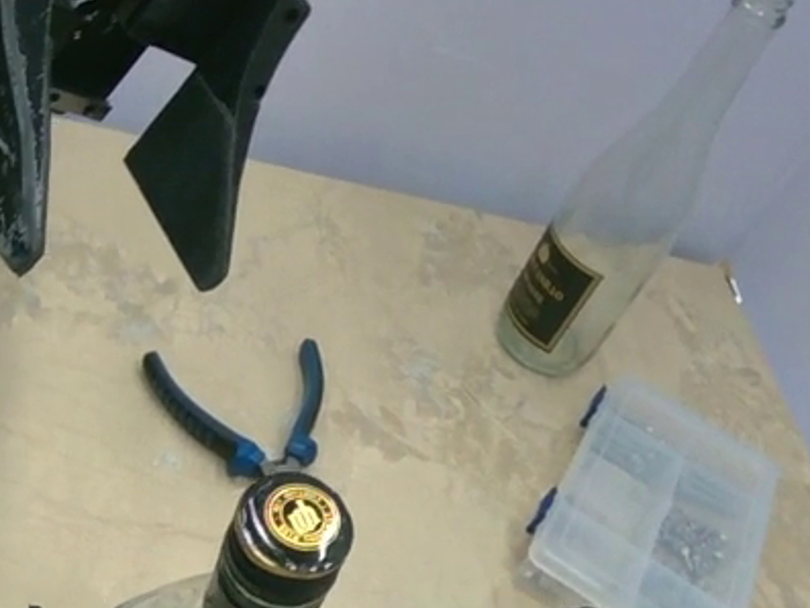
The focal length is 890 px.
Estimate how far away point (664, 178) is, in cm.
57.6
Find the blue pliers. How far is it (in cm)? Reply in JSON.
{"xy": [215, 431], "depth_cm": 55.6}
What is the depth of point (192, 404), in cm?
56.4
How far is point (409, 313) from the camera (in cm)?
70.5
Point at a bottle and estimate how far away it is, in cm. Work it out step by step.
Location: (611, 231)
Opposite edges: (611, 147), (692, 203)
Apparent size = √((692 − 611)² + (203 − 147)²) = 98 px
True size ≈ 6.5 cm
Depth = focal length × true size ÷ apparent size = 890 × 6.5 ÷ 98 = 59.0 cm
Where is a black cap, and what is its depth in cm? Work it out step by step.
Location: (292, 533)
Opposite edges: (225, 541), (329, 589)
Apparent size = √((329 − 225)² + (589 − 541)²) = 115 px
True size ≈ 2.7 cm
Depth = focal length × true size ÷ apparent size = 890 × 2.7 ÷ 115 = 20.9 cm
